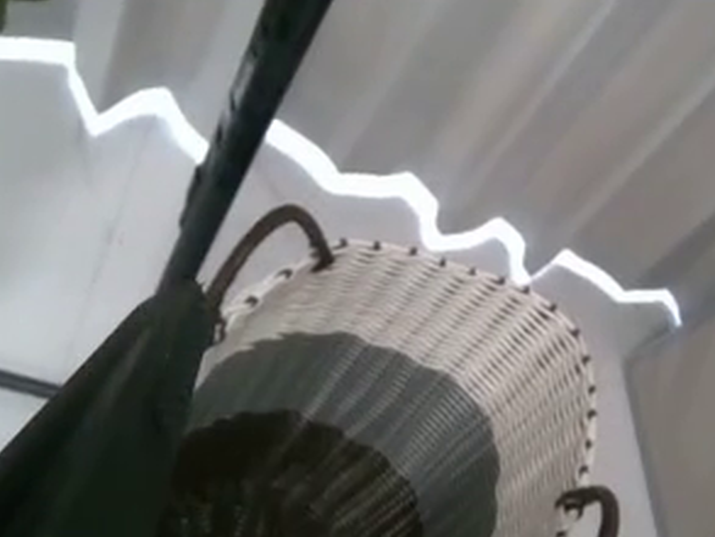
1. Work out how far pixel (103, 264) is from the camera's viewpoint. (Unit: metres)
Around 1.12 m.
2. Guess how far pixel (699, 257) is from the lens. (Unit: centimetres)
Around 147 cm.
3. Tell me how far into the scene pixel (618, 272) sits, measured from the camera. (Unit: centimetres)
Around 153 cm.
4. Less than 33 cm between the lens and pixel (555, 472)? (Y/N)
N.
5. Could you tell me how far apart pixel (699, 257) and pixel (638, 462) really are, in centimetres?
Around 42 cm.
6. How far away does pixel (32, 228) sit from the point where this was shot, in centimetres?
Around 111 cm.
